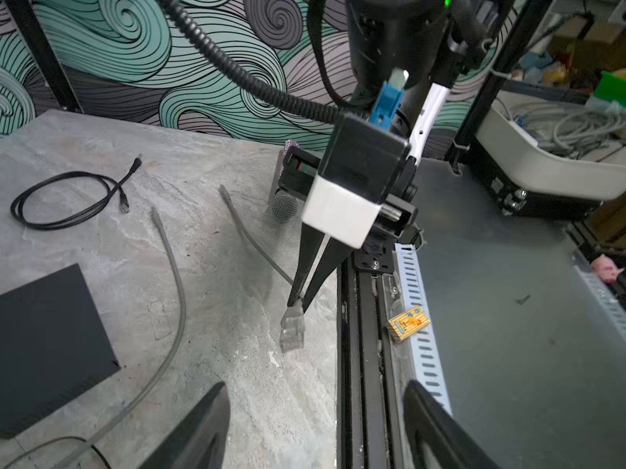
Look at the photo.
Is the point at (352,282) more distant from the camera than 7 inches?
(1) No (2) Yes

2

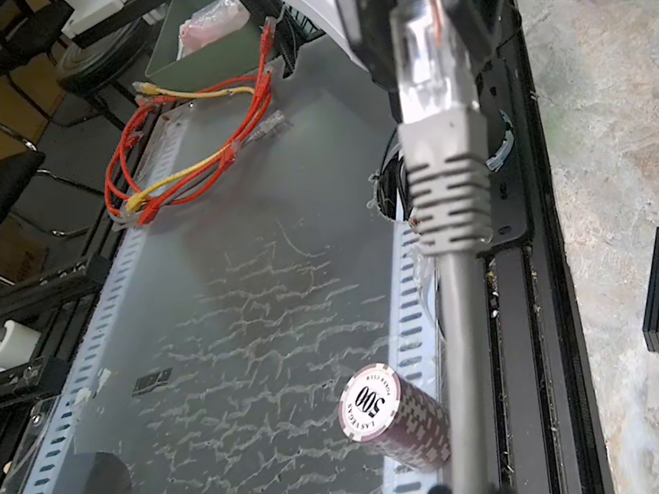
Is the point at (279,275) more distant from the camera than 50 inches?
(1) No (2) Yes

1

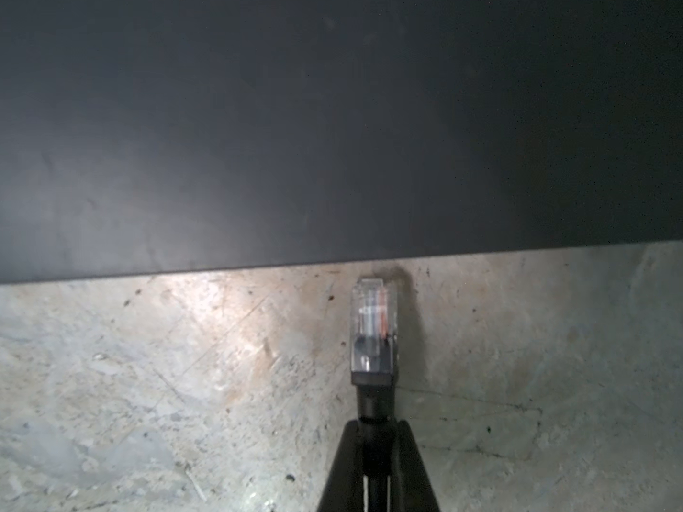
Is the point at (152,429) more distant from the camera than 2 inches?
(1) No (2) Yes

2

